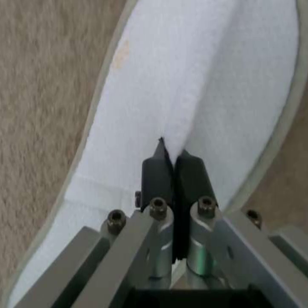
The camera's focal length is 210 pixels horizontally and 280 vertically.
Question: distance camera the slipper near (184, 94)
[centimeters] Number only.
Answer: 13.1

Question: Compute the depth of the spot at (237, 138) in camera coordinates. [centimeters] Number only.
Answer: 14.7

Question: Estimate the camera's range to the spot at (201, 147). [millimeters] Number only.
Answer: 148

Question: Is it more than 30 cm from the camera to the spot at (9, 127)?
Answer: nope

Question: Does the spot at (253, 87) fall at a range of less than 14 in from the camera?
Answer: yep

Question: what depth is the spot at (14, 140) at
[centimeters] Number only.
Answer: 19.4

